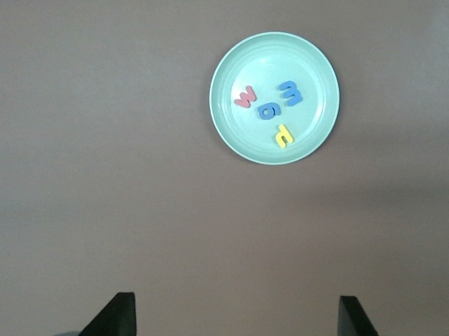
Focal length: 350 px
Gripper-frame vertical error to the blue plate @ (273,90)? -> Up by 0.174 metres.
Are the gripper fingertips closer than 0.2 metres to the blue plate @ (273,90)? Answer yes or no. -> No.
